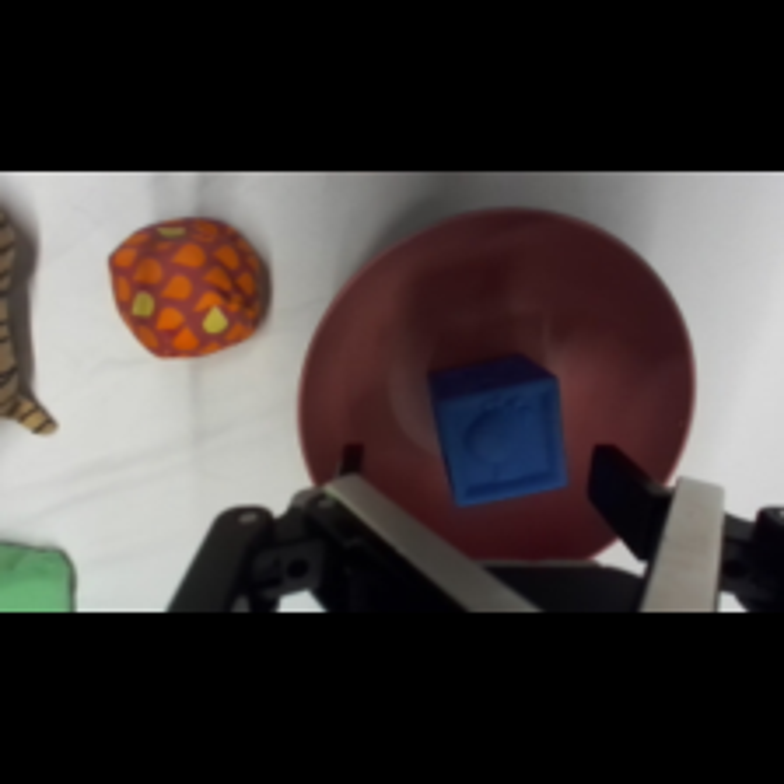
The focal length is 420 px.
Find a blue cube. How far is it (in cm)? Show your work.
Pixel: (498, 428)
Edges: (438, 441), (559, 417)
Span in the image = sqrt((559 - 438)^2 + (441 - 417)^2) = 123 px
True span ≈ 5.7 cm
Distance from the camera = focal length * true span / span in the image = 420 * 5.7 / 123 = 19.5 cm
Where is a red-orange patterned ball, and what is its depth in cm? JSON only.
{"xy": [187, 285], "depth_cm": 17.5}
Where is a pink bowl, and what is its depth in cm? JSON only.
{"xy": [603, 288], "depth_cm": 19.8}
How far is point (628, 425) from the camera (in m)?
0.22
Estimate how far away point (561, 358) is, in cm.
23.6
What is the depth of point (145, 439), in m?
0.25
